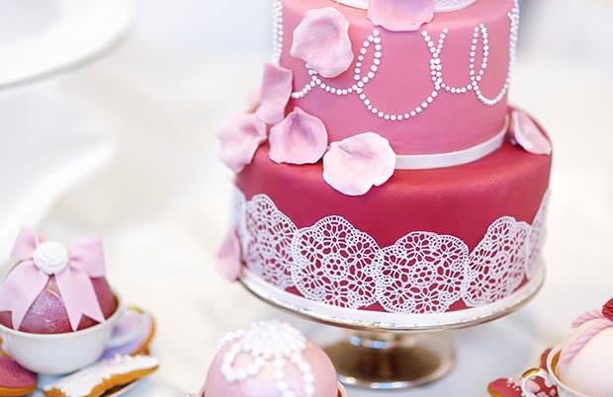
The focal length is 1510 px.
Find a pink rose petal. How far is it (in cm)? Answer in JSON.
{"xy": [359, 163], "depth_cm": 117.2}
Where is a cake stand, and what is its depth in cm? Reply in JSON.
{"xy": [392, 337], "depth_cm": 134.6}
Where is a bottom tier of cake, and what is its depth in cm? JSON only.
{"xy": [396, 233], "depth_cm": 117.1}
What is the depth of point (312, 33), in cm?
115.9
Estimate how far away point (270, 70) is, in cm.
122.3
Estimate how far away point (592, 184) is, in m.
1.65
